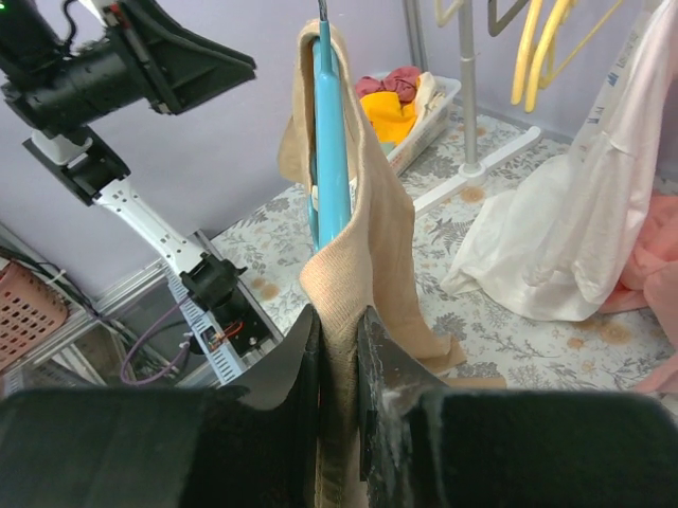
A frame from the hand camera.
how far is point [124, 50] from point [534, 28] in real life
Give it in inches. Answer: 15.0 in
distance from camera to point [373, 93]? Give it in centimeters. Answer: 88.5 cm
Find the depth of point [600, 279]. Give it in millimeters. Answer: 467 mm
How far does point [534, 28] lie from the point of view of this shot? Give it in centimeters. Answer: 39.7 cm
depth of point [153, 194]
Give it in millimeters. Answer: 909 mm
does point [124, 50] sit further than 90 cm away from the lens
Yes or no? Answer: no
